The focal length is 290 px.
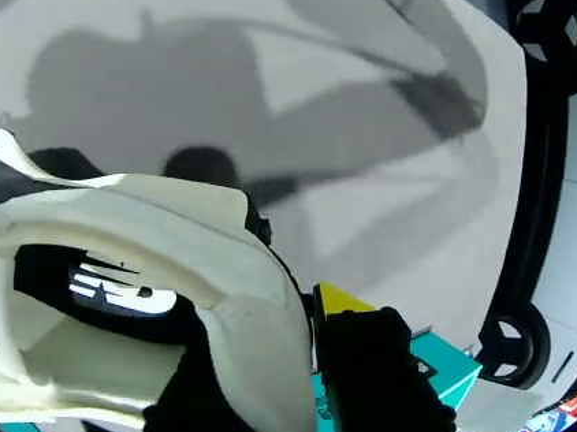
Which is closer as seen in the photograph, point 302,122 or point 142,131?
point 142,131

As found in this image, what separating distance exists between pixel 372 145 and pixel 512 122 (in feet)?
1.314

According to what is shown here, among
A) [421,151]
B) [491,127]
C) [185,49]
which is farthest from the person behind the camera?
[491,127]

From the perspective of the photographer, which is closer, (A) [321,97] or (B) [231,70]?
(B) [231,70]

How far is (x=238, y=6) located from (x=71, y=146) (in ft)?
0.708

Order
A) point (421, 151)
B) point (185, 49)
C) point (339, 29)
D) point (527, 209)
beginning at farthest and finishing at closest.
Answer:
point (527, 209), point (421, 151), point (339, 29), point (185, 49)

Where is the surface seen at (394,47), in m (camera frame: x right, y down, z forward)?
(0.134, -0.214, 0.307)

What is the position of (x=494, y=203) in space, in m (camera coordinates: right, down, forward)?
(0.414, -0.013, 0.480)

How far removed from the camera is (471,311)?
1.826ft

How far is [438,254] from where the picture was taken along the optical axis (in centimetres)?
43.8

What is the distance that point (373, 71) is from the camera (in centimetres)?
30.6

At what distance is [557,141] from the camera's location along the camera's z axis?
4.503 feet

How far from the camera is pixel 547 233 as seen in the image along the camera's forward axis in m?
1.498

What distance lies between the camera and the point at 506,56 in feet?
1.326

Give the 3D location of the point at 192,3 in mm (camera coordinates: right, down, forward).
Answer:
(-100, -202, 215)

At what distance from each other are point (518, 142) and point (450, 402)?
57.6cm

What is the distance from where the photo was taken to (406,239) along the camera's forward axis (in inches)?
15.55

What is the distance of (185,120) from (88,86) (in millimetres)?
107

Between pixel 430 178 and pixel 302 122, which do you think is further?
pixel 430 178

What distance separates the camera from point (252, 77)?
0.854 ft

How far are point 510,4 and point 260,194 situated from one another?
9.060ft

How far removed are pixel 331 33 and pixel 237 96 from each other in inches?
5.19

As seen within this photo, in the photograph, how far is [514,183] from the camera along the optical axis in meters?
0.508
